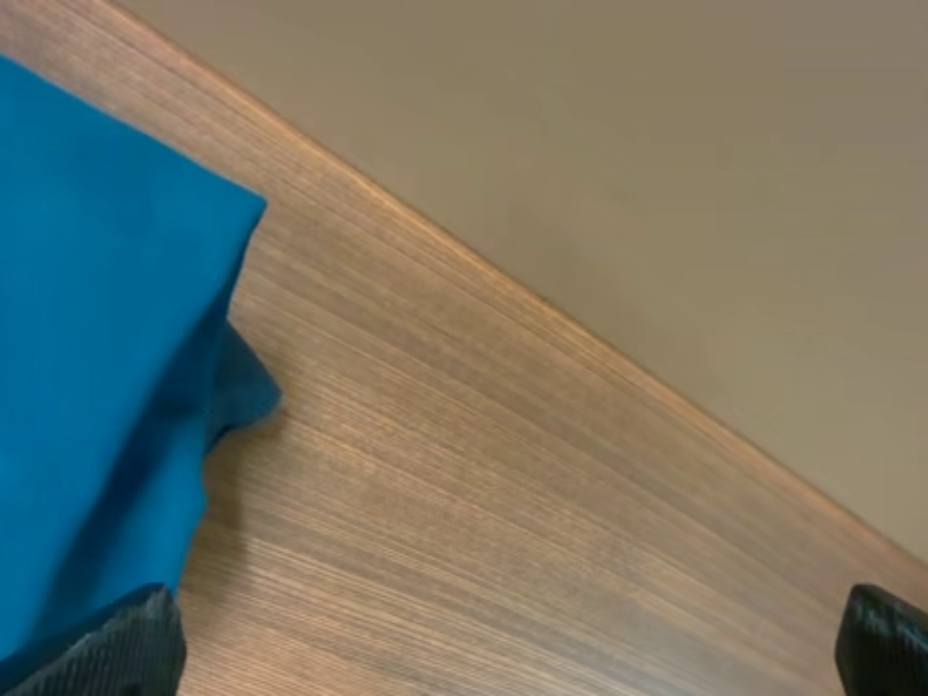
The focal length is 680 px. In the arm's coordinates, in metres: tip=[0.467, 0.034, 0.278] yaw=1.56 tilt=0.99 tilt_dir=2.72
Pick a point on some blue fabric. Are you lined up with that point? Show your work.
Blue fabric: pixel (51, 367)
Going straight down, the gripper lands at: (195, 655)
Error right in the picture ≈ -0.076 m
Error up in the picture ≈ 0.080 m
Picture right, in the arm's axes = (cos(yaw), sin(yaw)) = (cos(1.56), sin(1.56)) = (0.011, 1.000)
Picture up, in the arm's axes = (-sin(yaw), cos(yaw)) = (-1.000, 0.011)
Move = error right × picture right + error up × picture up = -0.076 × (0.011, 1.000) + 0.080 × (-1.000, 0.011) = (-0.081, -0.075) m
New position = tip + move = (0.467, 0.034) + (-0.081, -0.075) = (0.386, -0.041) m
Length of the move = √((-0.081)² + (-0.075)²) = 0.110 m
Lined up (within 0.02 m)? 0.110 ≥ 0.02, so no
